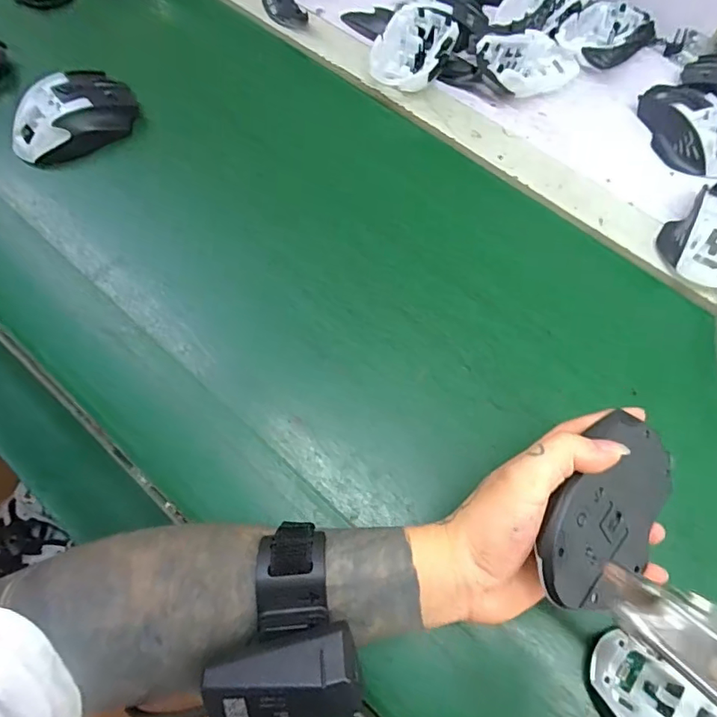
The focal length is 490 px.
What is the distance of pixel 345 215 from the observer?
1.469 ft

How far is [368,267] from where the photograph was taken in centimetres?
42.3

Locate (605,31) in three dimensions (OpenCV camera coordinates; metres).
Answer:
(0.272, -0.360, 0.530)

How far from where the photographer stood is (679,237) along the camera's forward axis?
0.413 m

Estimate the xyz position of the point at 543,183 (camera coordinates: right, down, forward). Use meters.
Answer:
(0.174, -0.165, 0.456)

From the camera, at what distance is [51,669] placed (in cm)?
22.4

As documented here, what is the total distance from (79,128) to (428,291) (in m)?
0.354

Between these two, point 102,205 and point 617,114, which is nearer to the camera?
point 102,205

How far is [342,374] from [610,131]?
383 millimetres

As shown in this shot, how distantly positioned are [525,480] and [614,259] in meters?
0.274

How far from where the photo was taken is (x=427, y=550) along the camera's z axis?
0.259 metres

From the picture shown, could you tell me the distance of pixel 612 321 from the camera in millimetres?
407

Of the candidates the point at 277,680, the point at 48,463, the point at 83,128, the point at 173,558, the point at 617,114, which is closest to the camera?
the point at 277,680

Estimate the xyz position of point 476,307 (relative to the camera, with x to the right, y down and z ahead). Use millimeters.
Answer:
(99, -43, 407)

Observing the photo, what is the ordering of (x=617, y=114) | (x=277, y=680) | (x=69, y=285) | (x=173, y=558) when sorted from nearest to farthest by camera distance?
(x=277, y=680)
(x=173, y=558)
(x=69, y=285)
(x=617, y=114)

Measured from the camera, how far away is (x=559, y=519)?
24.4 cm

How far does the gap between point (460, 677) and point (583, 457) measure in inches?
6.75

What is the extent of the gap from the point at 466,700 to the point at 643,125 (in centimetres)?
54.1

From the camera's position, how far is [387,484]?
1.146 ft

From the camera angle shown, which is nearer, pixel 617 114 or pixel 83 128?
pixel 83 128

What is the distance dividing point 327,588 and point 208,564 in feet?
0.206

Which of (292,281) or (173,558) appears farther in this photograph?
(292,281)

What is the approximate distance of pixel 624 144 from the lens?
1.601ft
